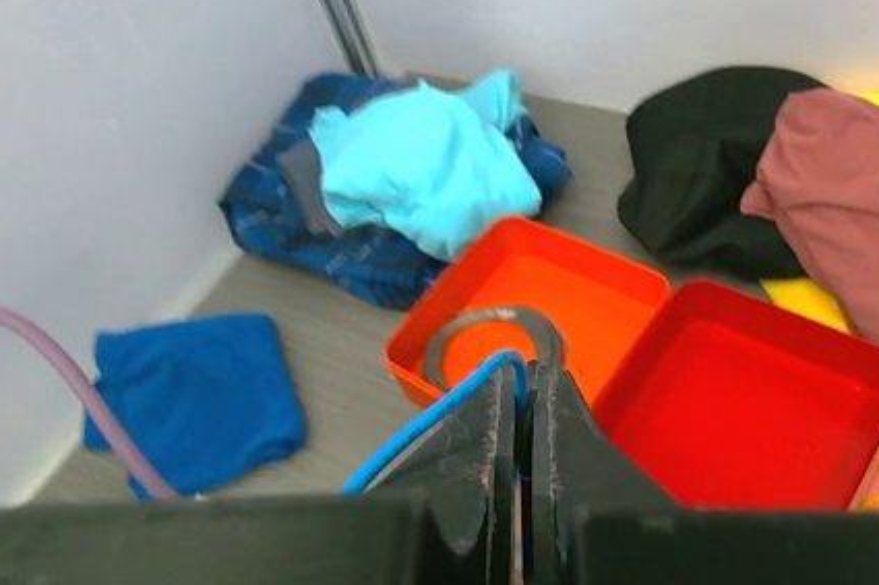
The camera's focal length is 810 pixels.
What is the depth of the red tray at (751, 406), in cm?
59.7
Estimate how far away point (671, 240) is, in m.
0.692
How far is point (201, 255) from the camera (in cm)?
87.8
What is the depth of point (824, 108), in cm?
60.4
